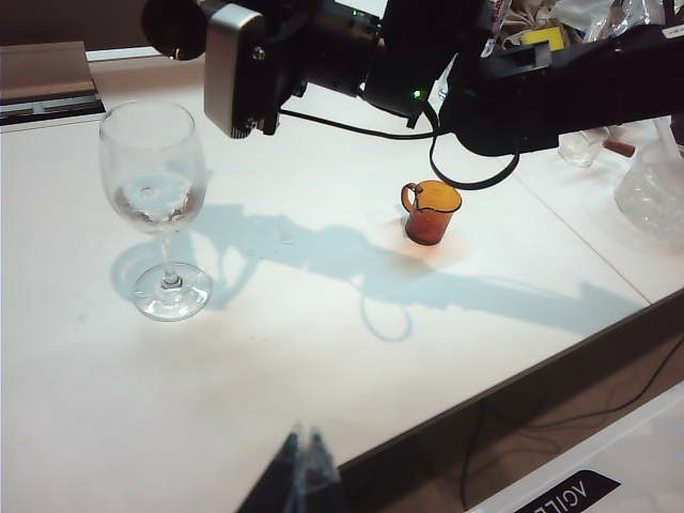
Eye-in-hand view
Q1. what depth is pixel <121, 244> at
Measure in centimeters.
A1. 53.1 centimeters, roughly.

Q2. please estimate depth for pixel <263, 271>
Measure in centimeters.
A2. Maybe 54.0 centimeters.

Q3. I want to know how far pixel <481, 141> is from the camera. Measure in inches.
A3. Somewhere near 14.4 inches.

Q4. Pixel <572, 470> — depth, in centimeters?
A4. The depth is 43.3 centimeters.

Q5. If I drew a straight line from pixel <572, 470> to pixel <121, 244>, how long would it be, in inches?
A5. 19.7 inches

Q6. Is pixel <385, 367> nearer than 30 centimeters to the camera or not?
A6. no

